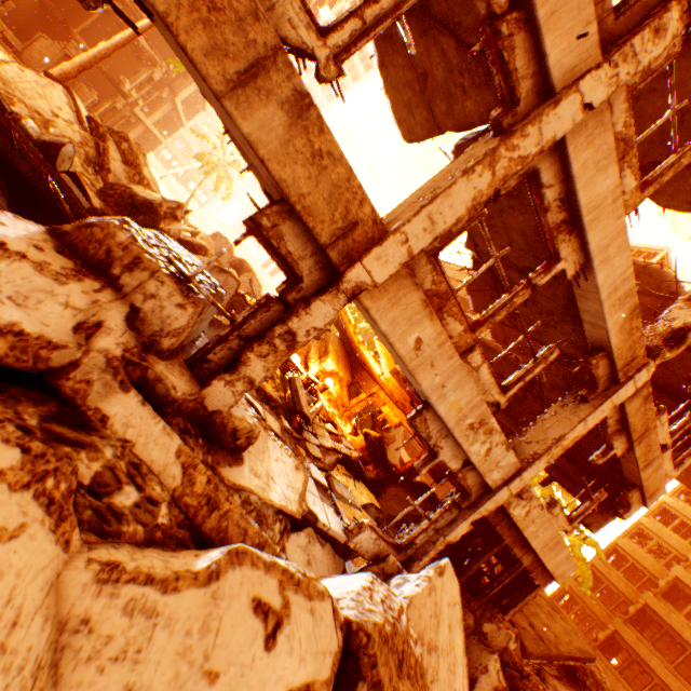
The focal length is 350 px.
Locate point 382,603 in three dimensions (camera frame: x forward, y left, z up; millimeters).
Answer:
(3379, -364, -2518)

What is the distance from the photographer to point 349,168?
3.29 metres

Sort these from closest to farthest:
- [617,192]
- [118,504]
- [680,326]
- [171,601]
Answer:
[171,601], [118,504], [617,192], [680,326]

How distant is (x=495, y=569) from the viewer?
11.6 metres

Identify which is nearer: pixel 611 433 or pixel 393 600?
pixel 393 600

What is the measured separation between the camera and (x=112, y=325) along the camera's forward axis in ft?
9.46

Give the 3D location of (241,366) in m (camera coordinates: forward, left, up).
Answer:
(3.63, 1.09, -0.22)

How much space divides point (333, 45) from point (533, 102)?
231 centimetres

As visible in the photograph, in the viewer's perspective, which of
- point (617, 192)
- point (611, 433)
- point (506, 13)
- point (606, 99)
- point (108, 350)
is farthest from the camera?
point (611, 433)

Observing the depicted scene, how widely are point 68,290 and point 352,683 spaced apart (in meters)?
3.76

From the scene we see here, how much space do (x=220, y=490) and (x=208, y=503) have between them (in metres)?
0.16

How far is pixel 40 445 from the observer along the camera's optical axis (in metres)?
2.02

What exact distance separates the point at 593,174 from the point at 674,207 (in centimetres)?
406

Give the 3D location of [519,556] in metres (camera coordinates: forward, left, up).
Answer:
(7.78, -3.93, -4.75)

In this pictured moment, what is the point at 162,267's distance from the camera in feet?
10.6

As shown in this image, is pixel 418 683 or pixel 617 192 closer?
pixel 418 683

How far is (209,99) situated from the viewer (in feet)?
9.80

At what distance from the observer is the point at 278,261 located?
3545 mm

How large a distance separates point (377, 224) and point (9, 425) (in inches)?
127

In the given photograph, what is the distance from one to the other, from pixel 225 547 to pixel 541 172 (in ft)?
16.6

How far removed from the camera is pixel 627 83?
13.4 feet

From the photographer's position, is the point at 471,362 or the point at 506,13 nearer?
the point at 506,13

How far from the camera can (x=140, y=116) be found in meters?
25.8
